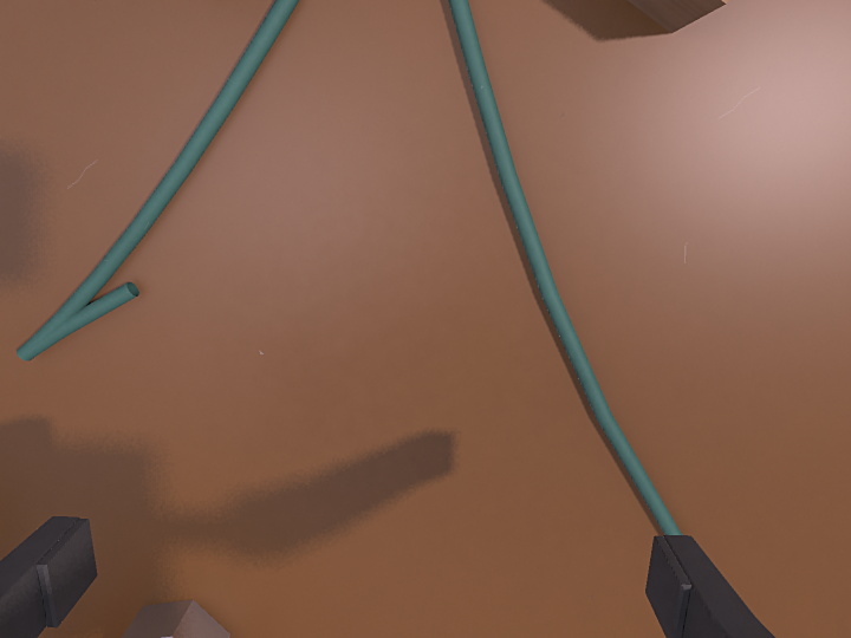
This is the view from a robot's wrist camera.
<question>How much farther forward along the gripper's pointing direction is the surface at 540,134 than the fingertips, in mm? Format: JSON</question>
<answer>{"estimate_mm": 74}</answer>
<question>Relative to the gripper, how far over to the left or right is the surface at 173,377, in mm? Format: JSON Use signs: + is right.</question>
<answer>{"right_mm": -69}</answer>
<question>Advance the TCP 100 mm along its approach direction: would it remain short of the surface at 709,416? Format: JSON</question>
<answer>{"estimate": false}</answer>
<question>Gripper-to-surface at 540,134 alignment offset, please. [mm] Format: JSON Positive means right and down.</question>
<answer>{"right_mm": 41, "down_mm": -79}</answer>
